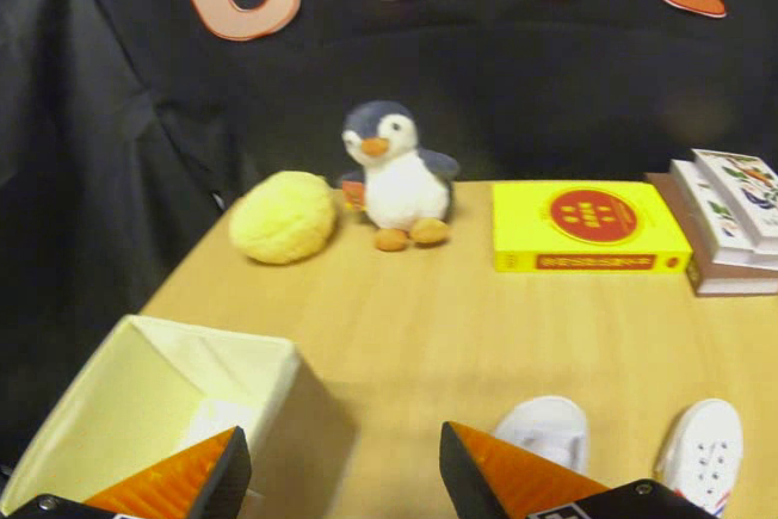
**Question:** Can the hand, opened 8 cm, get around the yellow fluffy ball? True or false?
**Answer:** False

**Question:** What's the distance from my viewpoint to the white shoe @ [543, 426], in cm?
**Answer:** The white shoe @ [543, 426] lies at roughly 26.7 cm from the camera.

